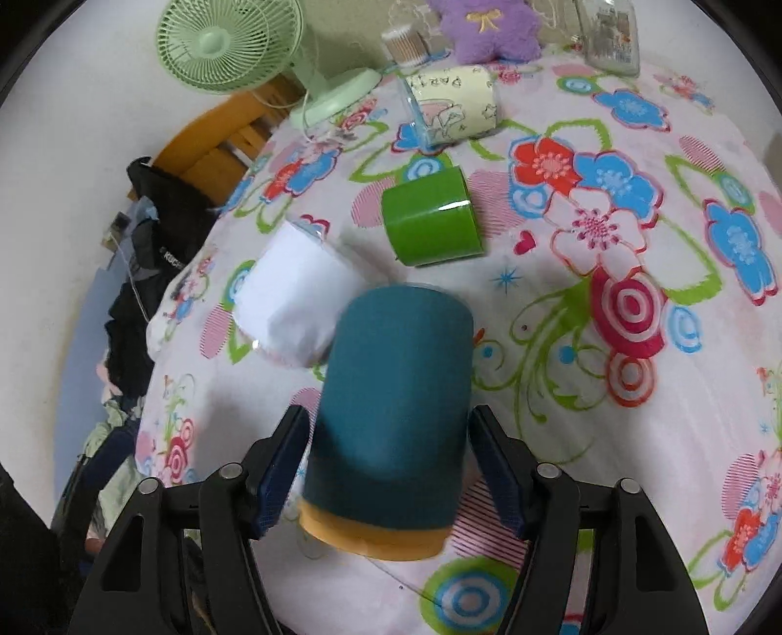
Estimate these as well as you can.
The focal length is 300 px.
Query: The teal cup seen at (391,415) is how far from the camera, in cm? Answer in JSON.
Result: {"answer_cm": 9.6}
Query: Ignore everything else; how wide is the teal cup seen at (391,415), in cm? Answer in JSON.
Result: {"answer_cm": 5.8}
